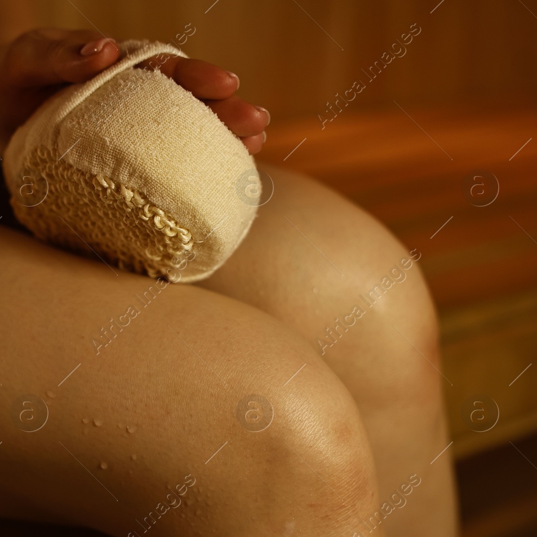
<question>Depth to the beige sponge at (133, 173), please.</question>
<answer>Approx. 15.7 in.</answer>
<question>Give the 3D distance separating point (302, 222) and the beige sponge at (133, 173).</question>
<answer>Approx. 6.4 in.</answer>
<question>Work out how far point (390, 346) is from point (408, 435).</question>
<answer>Approx. 2.0 in.</answer>
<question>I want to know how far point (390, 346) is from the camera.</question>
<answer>Approx. 20.3 in.</answer>
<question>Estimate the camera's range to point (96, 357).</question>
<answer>Approx. 15.8 in.</answer>
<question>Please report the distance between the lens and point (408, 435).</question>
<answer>Approx. 20.3 in.</answer>
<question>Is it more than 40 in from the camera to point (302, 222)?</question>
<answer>No.</answer>
